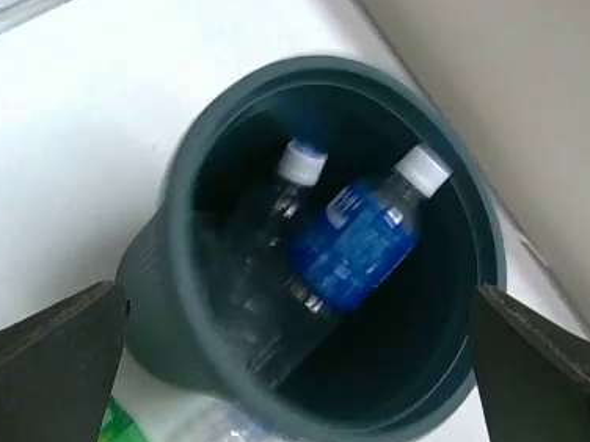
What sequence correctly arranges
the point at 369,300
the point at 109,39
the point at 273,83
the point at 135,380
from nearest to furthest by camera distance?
1. the point at 273,83
2. the point at 369,300
3. the point at 135,380
4. the point at 109,39

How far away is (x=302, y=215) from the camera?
17.56 inches

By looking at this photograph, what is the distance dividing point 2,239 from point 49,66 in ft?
0.515

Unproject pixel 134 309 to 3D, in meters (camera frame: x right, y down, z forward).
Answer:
(-0.113, 0.062, 0.436)

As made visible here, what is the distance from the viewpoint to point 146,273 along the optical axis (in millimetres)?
388

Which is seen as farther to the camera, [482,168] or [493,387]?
[482,168]

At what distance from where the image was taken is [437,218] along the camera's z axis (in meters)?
0.429

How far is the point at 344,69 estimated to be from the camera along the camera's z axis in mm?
377

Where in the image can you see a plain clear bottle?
(270, 220)

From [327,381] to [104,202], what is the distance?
249 mm

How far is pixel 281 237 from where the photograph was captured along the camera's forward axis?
43.3 centimetres

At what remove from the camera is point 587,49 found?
60.0cm

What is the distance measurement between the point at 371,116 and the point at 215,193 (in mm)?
126

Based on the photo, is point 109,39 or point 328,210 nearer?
point 328,210

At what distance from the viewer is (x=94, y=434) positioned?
0.134 metres

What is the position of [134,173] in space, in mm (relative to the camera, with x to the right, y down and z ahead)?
(-142, -42, 552)

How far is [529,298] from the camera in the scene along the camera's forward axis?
76.7cm

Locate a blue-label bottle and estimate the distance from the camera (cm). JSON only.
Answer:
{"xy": [358, 240], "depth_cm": 38.7}

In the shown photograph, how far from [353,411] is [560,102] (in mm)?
450

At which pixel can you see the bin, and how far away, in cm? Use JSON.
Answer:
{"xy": [457, 188], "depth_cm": 41.4}
